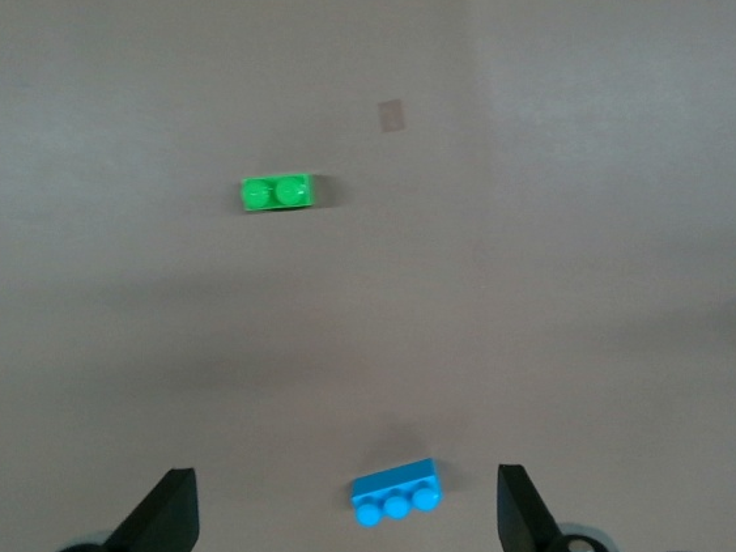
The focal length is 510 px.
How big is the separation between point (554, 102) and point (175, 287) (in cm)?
43.8

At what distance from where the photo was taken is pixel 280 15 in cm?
50.2

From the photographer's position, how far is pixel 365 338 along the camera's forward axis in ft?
1.805

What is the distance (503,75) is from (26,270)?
0.542m

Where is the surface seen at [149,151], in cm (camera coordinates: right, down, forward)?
(-22.5, -12.9, 52.8)

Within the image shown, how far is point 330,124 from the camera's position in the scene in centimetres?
51.8

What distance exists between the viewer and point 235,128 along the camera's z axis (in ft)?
1.710

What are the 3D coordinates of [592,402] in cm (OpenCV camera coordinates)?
(24.9, 14.0, 55.0)

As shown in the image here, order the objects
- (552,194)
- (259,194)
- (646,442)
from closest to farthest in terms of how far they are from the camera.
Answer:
(259,194) < (552,194) < (646,442)

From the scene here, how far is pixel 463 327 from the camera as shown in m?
0.544

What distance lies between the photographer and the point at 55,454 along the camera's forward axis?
58.5 centimetres

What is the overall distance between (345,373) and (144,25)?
1.344 ft

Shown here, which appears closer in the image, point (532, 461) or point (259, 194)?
point (259, 194)

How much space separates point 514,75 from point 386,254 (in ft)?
0.723

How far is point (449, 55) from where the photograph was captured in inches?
19.75

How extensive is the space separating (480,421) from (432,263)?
0.187 meters

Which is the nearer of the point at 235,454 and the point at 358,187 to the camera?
the point at 358,187

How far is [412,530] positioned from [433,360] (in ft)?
0.685

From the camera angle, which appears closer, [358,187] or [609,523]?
[358,187]

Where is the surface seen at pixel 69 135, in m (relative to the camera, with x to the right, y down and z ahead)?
(-0.307, -0.145, 0.528)

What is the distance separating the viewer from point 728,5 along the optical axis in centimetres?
48.3

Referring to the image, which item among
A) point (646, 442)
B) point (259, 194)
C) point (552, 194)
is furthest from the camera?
point (646, 442)

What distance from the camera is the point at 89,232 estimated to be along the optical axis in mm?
543
